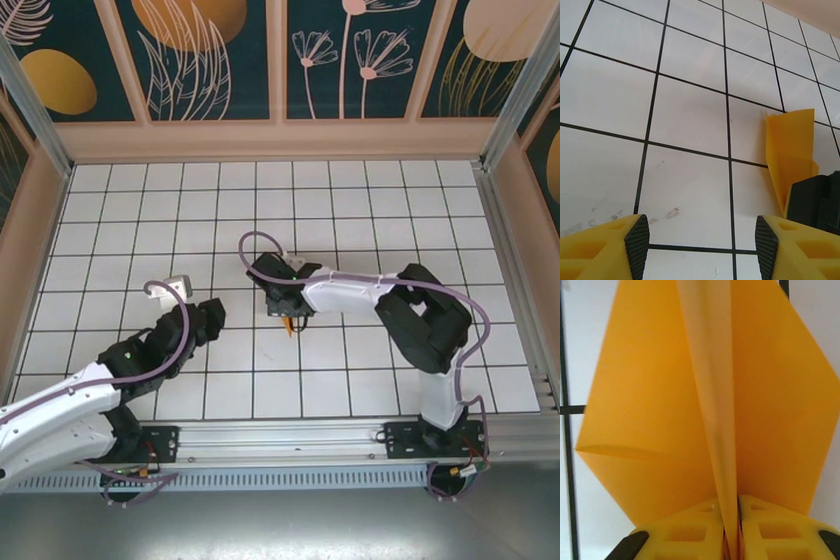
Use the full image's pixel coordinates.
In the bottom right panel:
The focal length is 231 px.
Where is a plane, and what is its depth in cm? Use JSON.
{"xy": [780, 408], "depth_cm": 9.5}
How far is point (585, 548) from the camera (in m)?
0.11
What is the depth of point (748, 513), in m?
0.07
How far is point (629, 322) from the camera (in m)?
0.10
